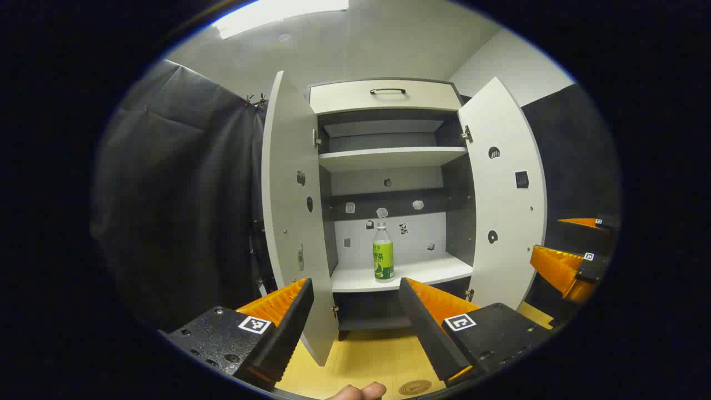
1. Compute the norm of the vector from point (465, 233) to point (219, 280). Measure in cm. Number only.
95.9
2. Is point (231, 114) less than 26 centimeters away from where the picture was taken?
Nope.
3. In this picture, how far from the camera is point (219, 280)? Measure in cm. Number only.
48.9
4. Depth to point (319, 124), please. Measure in cm. Number only.
53.9
5. Which sits closer to the camera, point (442, 274) or point (375, 211), in this frame?
point (442, 274)
6. How far apart are point (442, 274) and point (276, 192) in real space, point to point? Measure in cm. Number only.
54.7
7. Say the depth of point (276, 192). Measure in cm. Number only.
23.5
